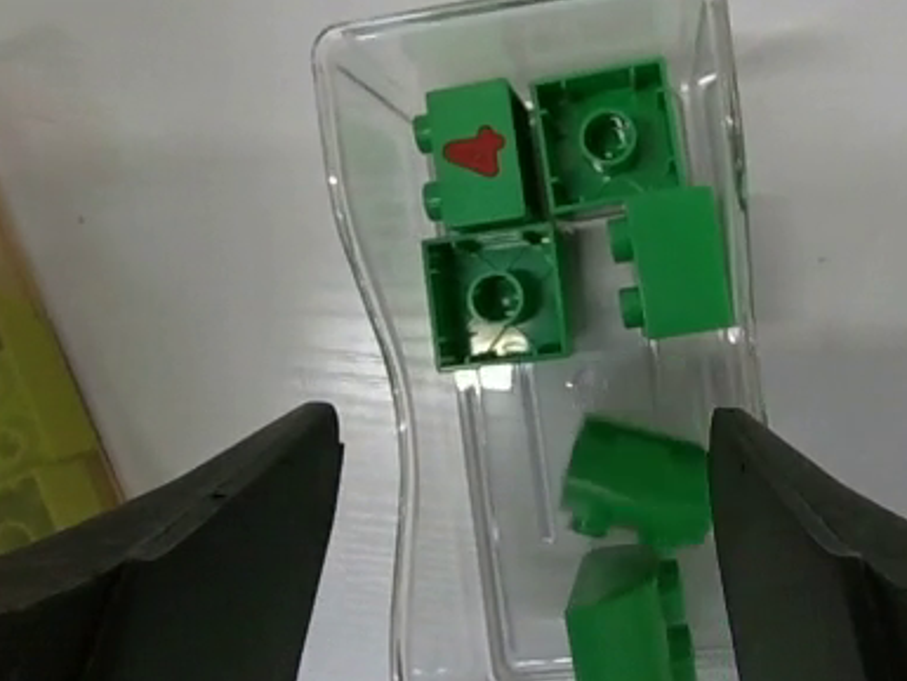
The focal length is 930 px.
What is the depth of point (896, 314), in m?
0.228
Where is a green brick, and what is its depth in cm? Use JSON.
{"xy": [606, 123], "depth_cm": 21.3}
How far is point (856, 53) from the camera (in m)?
0.230
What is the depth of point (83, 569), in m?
0.082
